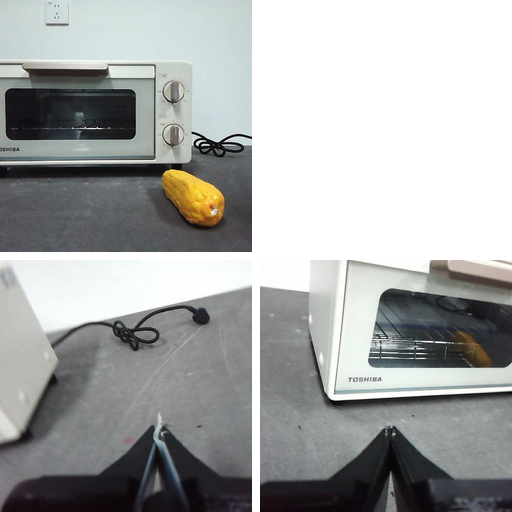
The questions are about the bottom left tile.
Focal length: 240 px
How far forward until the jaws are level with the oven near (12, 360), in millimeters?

194 mm

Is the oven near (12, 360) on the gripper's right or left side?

left

